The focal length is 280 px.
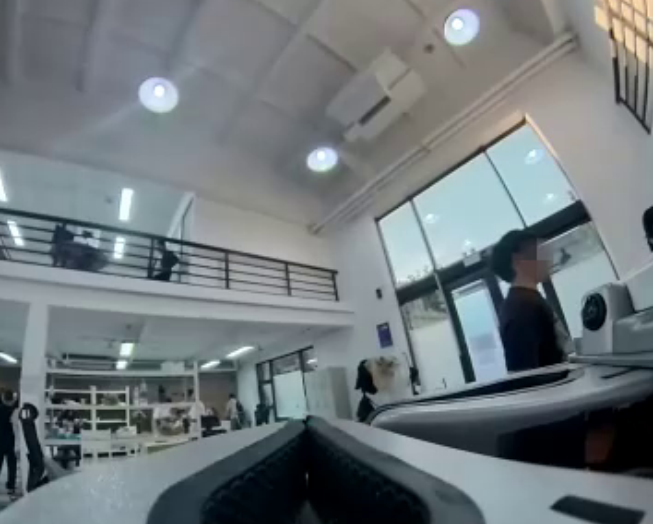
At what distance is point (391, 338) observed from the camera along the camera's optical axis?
489.9 centimetres

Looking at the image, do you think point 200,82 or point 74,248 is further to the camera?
point 200,82

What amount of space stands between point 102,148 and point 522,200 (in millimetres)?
6756

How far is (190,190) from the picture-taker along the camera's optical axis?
188.33 inches

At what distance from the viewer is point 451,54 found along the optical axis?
12.591 ft

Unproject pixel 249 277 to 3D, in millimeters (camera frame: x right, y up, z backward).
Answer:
(-1314, -264, -4679)

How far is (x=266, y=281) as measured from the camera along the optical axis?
4.866m

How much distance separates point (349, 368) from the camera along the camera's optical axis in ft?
17.403

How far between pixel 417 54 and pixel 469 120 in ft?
4.315

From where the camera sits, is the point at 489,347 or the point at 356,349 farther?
the point at 356,349

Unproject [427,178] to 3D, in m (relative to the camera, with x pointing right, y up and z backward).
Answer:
(1.902, 1.590, -5.130)

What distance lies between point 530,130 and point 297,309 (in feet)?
16.569

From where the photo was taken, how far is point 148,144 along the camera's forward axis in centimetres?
395.7

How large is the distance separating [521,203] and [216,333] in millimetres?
5366

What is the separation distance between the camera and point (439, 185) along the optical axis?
16.518ft

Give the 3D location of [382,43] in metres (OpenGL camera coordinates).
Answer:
(0.898, 3.280, -3.652)

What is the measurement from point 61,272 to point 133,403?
1839 mm

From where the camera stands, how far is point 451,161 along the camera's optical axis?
4840 millimetres

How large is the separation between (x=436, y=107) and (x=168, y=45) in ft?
14.216

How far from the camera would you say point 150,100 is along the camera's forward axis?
299.5 cm

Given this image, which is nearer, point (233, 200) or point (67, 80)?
point (67, 80)
